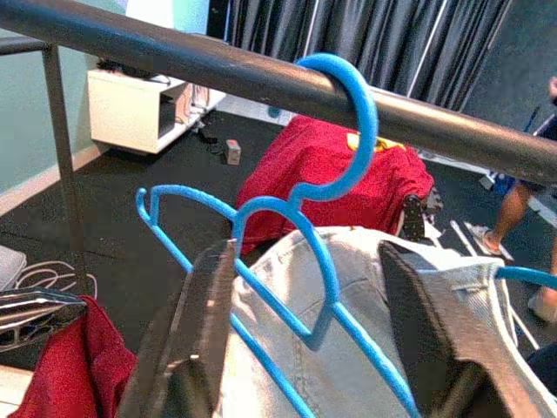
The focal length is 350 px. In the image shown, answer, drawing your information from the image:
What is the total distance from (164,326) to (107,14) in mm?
117

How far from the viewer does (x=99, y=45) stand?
132 millimetres

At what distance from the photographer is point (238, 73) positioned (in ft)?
0.404

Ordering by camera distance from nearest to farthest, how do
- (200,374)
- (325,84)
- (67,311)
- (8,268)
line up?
(200,374)
(325,84)
(67,311)
(8,268)

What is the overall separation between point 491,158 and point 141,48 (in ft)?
0.454

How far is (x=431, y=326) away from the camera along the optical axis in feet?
0.240

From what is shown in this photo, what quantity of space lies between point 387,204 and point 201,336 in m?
1.225

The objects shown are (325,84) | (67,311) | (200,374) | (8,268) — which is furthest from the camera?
(8,268)

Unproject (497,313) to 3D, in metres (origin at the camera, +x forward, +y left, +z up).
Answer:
(0.138, -0.088, -0.044)

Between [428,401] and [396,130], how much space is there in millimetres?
90

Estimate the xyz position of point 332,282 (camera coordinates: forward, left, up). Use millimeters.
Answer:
(143, -23, -32)

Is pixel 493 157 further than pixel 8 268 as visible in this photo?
No

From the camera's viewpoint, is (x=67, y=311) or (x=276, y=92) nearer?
(x=276, y=92)

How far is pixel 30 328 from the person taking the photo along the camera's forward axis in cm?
20.5

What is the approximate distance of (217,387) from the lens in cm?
7.4

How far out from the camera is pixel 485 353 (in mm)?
66

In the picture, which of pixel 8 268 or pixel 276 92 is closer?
pixel 276 92

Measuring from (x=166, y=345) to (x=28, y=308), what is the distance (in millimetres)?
188

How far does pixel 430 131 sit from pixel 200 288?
0.100 m

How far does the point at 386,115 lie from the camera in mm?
126

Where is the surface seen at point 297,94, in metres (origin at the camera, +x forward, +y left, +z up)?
(0.122, -0.007, 0.038)

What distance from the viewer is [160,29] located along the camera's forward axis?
128mm

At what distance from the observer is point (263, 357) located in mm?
199
